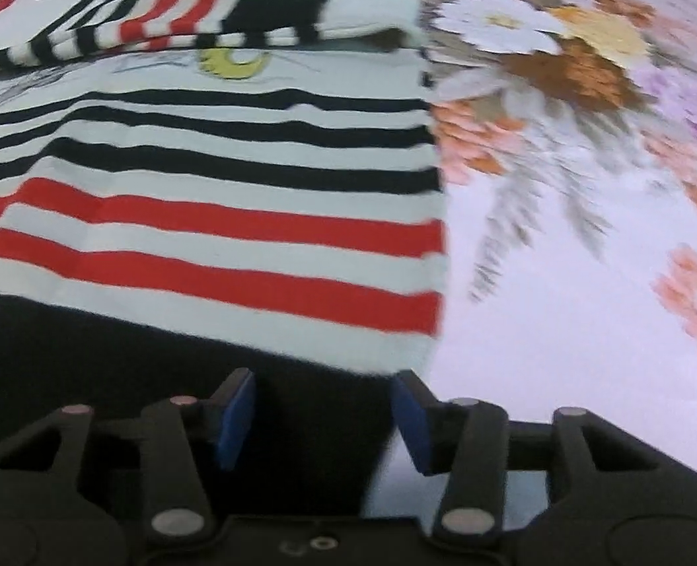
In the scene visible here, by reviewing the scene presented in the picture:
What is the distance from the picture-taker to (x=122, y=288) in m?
0.190

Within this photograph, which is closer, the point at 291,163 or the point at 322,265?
the point at 322,265

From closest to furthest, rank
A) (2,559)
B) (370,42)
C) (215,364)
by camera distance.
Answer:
1. (2,559)
2. (215,364)
3. (370,42)

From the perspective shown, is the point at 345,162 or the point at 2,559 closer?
the point at 2,559

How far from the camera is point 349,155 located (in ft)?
0.811

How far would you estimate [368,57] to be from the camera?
1.023 ft

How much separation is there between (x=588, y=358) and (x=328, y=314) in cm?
11.0

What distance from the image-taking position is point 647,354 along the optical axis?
0.186 metres

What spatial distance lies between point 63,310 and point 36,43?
274 millimetres

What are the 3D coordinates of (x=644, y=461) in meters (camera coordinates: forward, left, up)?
(0.069, -0.051, -0.031)

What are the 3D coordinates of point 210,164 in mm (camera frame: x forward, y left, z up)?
(239, 70, 60)

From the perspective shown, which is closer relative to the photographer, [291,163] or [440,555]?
[440,555]

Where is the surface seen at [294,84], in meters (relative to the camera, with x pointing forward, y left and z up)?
(0.290, 0.033, 0.124)

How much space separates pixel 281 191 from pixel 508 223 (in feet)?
0.362

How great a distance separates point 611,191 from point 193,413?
25.3 cm

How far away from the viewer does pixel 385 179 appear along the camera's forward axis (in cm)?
23.7

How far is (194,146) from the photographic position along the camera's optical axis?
0.810ft

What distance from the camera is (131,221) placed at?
0.212 meters

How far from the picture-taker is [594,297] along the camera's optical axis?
20.5 centimetres

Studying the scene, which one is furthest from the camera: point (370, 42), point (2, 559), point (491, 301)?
point (370, 42)

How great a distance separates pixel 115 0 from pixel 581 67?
41.6cm

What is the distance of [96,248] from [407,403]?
16.2cm

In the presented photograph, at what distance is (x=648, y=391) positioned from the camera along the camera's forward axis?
17.5cm
